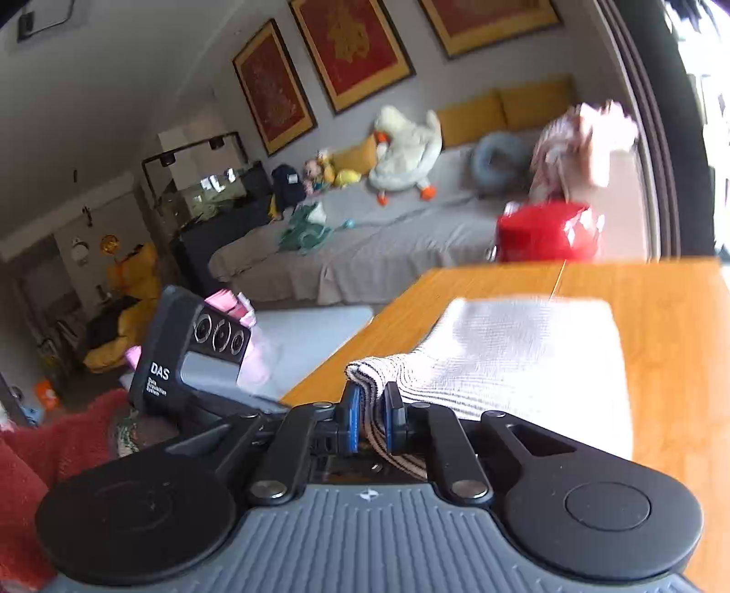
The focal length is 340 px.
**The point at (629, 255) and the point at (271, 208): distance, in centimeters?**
It comes to 265.9cm.

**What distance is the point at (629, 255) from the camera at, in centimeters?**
Somewhere near 72.2cm.

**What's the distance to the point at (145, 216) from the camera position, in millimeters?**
Depth: 4225mm.

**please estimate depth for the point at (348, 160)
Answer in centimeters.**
About 214.7cm.

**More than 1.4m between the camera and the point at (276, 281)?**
yes

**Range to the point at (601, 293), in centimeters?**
Approximately 36.5cm.

